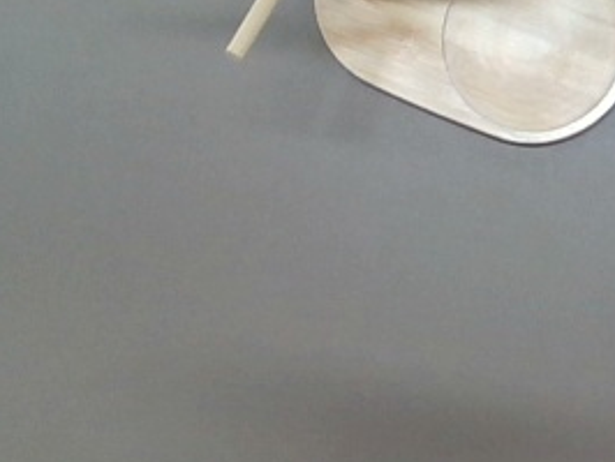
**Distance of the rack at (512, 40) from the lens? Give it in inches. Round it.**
About 23 inches from the camera.

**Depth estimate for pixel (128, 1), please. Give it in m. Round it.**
Approximately 0.66 metres.

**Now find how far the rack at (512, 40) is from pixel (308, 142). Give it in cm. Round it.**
Around 15 centimetres.

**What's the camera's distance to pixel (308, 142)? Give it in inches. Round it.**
I'd estimate 25 inches.

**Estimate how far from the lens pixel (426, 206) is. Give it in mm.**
Roughly 607 millimetres.

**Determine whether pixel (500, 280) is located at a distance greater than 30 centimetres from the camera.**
yep

